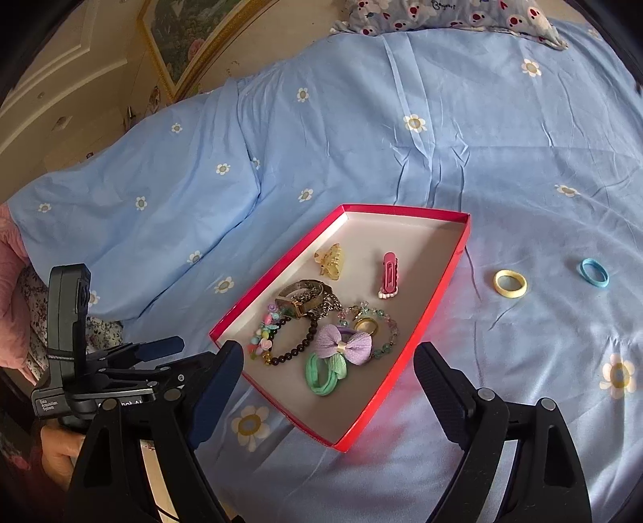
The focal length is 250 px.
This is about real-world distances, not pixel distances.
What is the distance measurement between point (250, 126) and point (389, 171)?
0.547 m

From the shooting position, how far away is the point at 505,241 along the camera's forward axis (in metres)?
0.245

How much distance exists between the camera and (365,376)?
0.193 meters

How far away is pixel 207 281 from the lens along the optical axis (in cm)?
50.6

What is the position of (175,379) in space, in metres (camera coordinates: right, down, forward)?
(-0.104, 0.071, 0.136)

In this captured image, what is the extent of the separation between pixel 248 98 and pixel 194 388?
36.58 inches

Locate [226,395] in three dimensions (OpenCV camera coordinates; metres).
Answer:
(-0.040, 0.048, 0.086)

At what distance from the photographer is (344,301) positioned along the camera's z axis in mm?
273

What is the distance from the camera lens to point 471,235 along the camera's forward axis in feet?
0.924

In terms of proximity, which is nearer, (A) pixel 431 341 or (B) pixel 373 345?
(A) pixel 431 341

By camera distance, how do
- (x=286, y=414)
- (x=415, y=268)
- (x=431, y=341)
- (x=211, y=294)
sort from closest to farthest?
(x=286, y=414)
(x=431, y=341)
(x=415, y=268)
(x=211, y=294)

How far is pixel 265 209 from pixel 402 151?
1.373 feet

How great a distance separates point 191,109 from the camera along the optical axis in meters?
0.700

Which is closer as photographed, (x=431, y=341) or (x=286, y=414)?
(x=286, y=414)

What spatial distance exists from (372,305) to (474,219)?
201 mm

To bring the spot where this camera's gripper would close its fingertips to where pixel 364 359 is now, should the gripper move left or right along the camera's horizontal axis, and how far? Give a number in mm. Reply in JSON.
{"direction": "right", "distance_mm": 30}

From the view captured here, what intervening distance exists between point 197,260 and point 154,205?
0.794 feet

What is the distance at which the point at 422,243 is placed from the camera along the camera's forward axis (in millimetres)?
294

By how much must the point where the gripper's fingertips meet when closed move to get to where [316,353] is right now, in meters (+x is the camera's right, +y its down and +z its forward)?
(-0.010, 0.029, 0.074)

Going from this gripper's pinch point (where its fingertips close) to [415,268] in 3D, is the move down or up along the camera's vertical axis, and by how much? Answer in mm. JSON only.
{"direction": "up", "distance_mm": 45}

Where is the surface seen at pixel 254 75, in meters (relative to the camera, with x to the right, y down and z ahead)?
(-0.305, -0.844, 0.751)

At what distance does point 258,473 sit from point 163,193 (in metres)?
0.786

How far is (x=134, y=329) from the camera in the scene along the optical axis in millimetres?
497

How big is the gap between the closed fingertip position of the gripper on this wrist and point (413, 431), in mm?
94

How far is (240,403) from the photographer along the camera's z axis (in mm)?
221

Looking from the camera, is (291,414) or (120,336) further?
(120,336)

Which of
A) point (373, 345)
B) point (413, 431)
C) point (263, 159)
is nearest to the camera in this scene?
point (413, 431)
